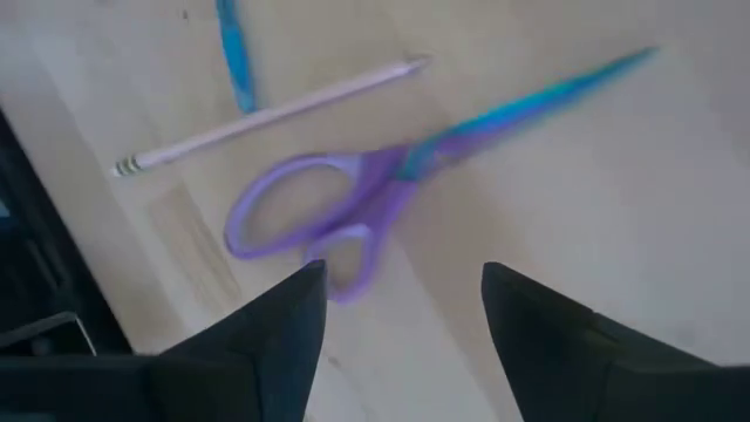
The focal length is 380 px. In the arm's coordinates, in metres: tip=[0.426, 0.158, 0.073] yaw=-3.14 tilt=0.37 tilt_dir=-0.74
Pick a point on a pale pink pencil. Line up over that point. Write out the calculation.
Pale pink pencil: pixel (268, 114)
Where the gripper would land: (437, 235)
Gap right in the picture ≈ -0.085 m
Gap up in the picture ≈ 0.058 m
Picture right, in the arm's axes = (cos(yaw), sin(yaw)) = (cos(-3.14), sin(-3.14)) = (-1.000, -0.002)
Picture up, in the arm's axes = (-sin(yaw), cos(yaw)) = (0.002, -1.000)
Move = gap right × picture right + gap up × picture up = -0.085 × (-1.000, -0.002) + 0.058 × (0.002, -1.000) = (0.085, -0.058) m
New position = tip + move = (0.426, 0.158) + (0.085, -0.058) = (0.511, 0.100) m
Distance to move = √(0.085² + (-0.058)²) = 0.103 m
Lined up before the move (within 0.02 m)? 0.103 ≥ 0.02, so no
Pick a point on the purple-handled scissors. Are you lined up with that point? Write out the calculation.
Purple-handled scissors: pixel (350, 211)
Where the gripper would land: (437, 235)
Gap right in the picture ≈ -0.042 m
Gap up in the picture ≈ 0.010 m
Picture right, in the arm's axes = (cos(yaw), sin(yaw)) = (cos(-3.14), sin(-3.14)) = (-1.000, -0.002)
Picture up, in the arm's axes = (-sin(yaw), cos(yaw)) = (0.002, -1.000)
Move = gap right × picture right + gap up × picture up = -0.042 × (-1.000, -0.002) + 0.010 × (0.002, -1.000) = (0.042, -0.010) m
New position = tip + move = (0.426, 0.158) + (0.042, -0.010) = (0.468, 0.148) m
Distance to move = √(0.042² + (-0.010)²) = 0.043 m
Lined up (within 0.02 m)? 0.043 ≥ 0.02, so no
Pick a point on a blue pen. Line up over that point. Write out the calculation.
Blue pen: pixel (232, 58)
Where the gripper would land: (437, 235)
Gap right in the picture ≈ -0.104 m
Gap up in the picture ≈ 0.086 m
Picture right, in the arm's axes = (cos(yaw), sin(yaw)) = (cos(-3.14), sin(-3.14)) = (-1.000, -0.002)
Picture up, in the arm's axes = (-sin(yaw), cos(yaw)) = (0.002, -1.000)
Move = gap right × picture right + gap up × picture up = -0.104 × (-1.000, -0.002) + 0.086 × (0.002, -1.000) = (0.104, -0.086) m
New position = tip + move = (0.426, 0.158) + (0.104, -0.086) = (0.530, 0.072) m
Distance to move = √(0.104² + (-0.086)²) = 0.135 m
Lined up before the move (within 0.02 m)? 0.135 ≥ 0.02, so no
